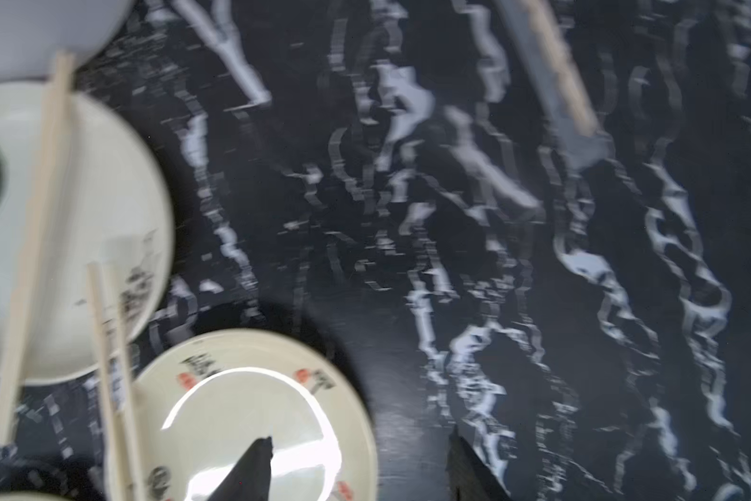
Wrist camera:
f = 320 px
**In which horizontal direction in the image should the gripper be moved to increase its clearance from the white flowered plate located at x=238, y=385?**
right

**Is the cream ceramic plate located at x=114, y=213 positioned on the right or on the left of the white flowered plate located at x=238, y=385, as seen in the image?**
left

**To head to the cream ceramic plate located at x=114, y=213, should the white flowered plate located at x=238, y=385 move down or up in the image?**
up

